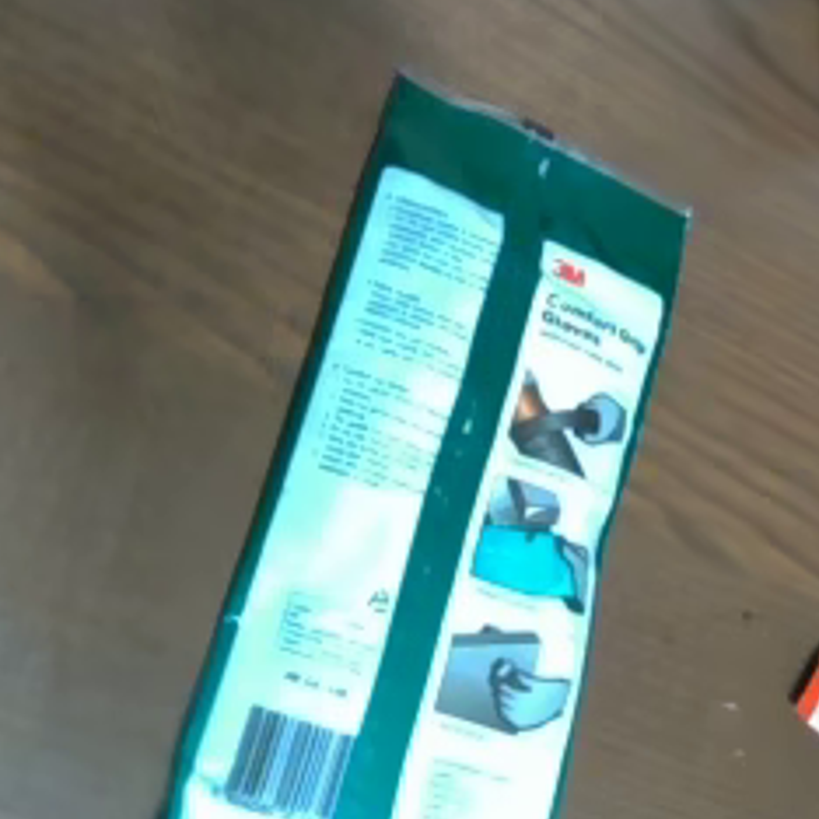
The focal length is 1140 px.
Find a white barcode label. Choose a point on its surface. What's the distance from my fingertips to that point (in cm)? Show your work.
Where the fingertips would meet: pixel (376, 719), depth: about 9.5 cm
White barcode label: pixel (288, 768), depth: about 36.6 cm
Ahead = object depth - fingertip depth = 36.6 - 9.5 = 27.1 cm
Right of the fingertips: about -3.1 cm
Down from the fingertips: about 11.2 cm
Distance = sqrt(ahead^2 + right^2 + down^2) = sqrt(27.1^2 + (-3.1)^2 + 11.2^2) = 29.5 cm
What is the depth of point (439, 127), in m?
0.442
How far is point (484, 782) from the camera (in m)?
0.388
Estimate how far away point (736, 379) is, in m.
0.475
